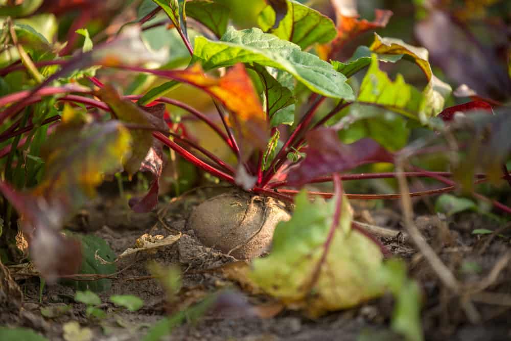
The estimated depth of the reddish-purple leaf at pixel (334, 155) from the camera is 0.500 m.
The 3D distance between the curled dry leaf at pixel (150, 244) and the green leaf at pixel (273, 59) comes to 0.187 m.
To grasp the curled dry leaf at pixel (150, 244), the gripper must open about 0.014 m.
To fit around the blurred foreground leaf at pixel (318, 262), the fingers should spread 0.079 m.
The orange-tinged leaf at pixel (232, 99) appears at a camera distance of 0.515 m.
